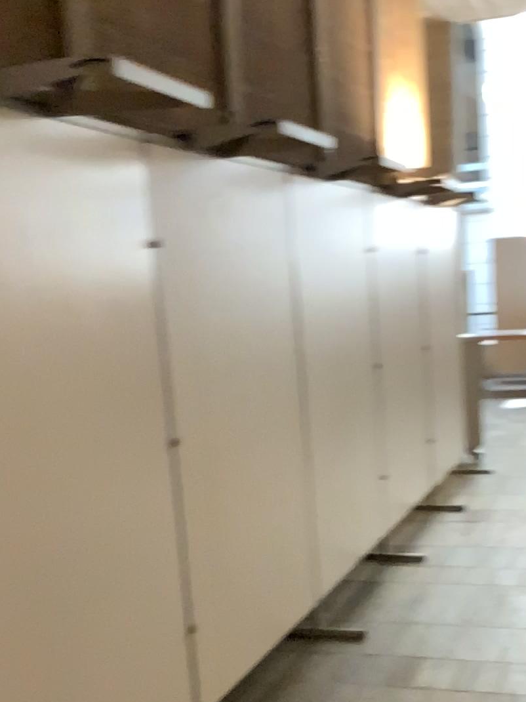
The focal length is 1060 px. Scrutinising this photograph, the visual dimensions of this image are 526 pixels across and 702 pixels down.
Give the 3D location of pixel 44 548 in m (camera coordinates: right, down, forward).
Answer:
(-0.52, 0.47, 2.53)

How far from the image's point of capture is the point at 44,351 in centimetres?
257

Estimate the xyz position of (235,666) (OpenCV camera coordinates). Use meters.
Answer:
(-0.10, 1.12, 3.68)

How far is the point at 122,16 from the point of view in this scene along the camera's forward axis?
3618mm

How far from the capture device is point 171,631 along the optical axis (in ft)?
10.6

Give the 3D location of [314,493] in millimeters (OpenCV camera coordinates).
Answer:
(210, 585, 4296)

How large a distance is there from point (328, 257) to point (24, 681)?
2537mm

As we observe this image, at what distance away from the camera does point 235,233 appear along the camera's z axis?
3773mm

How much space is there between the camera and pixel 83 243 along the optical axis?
2.77 metres

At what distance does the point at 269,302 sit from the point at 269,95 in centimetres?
94

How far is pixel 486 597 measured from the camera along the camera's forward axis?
477 cm

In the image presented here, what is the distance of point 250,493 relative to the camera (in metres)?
3.84

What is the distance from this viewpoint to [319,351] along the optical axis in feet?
14.3

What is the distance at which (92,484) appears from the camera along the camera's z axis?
9.10 feet
